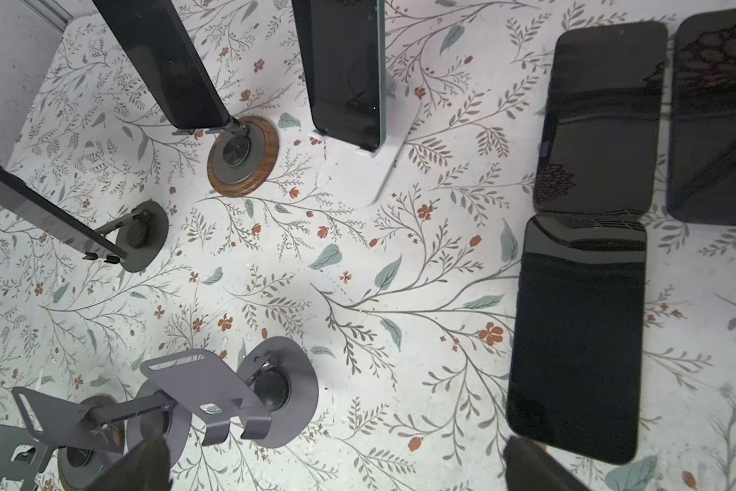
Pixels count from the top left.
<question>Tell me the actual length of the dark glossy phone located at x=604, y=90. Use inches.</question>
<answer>5.8 inches</answer>
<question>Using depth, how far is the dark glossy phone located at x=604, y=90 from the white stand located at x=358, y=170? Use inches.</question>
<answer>7.8 inches</answer>
